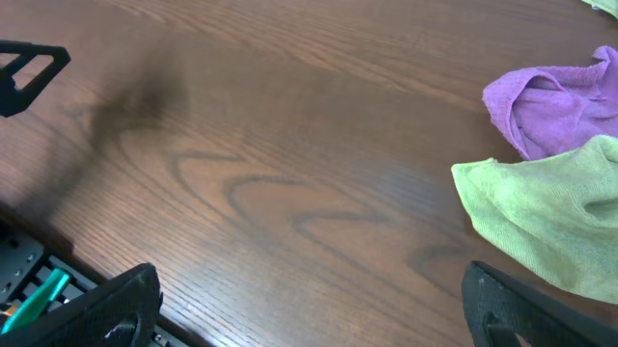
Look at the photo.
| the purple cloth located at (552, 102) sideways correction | 0.272 meters to the right |
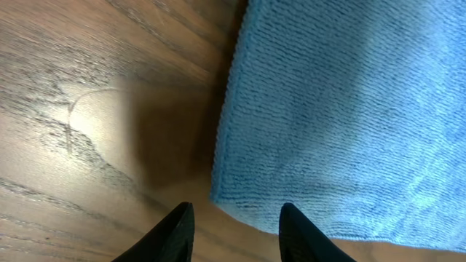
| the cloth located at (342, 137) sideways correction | 0.057 meters to the right |
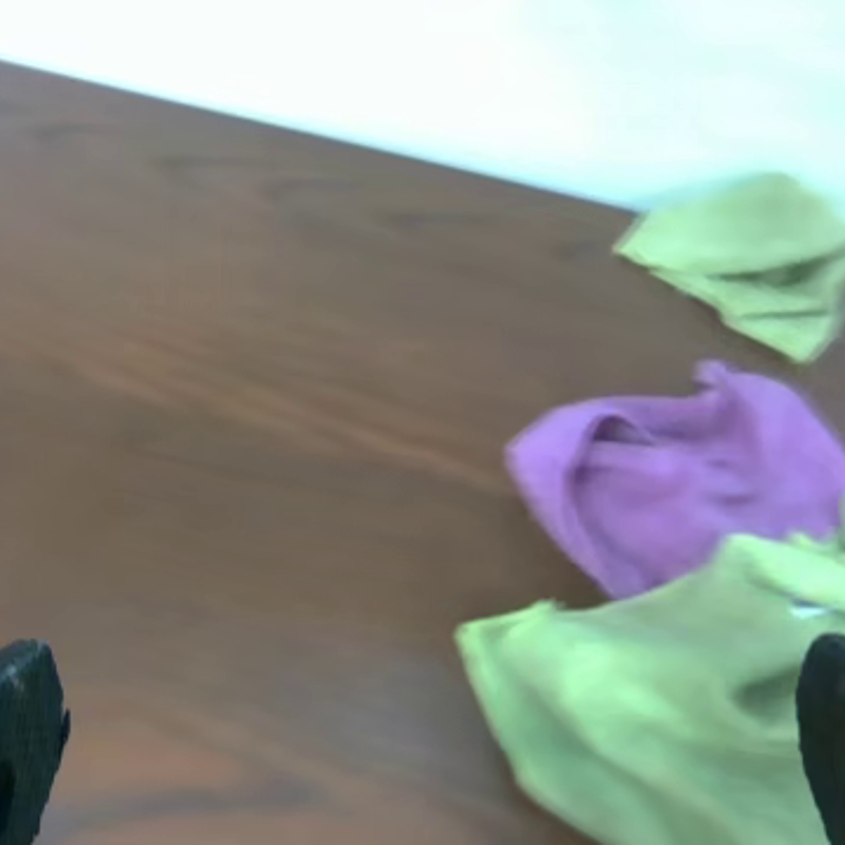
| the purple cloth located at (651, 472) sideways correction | 0.120 meters to the right |
